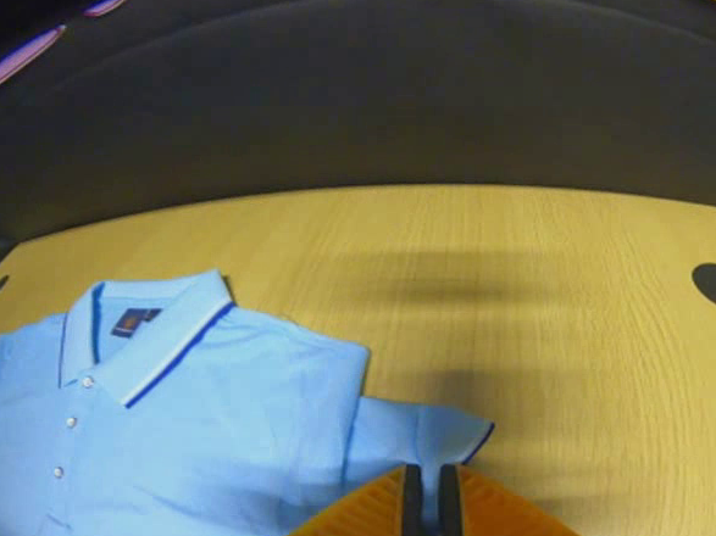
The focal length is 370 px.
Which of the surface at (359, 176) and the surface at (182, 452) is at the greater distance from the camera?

The surface at (359, 176).

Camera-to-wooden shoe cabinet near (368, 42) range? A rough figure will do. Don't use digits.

Can't see any wooden shoe cabinet.

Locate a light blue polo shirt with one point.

(157, 445)

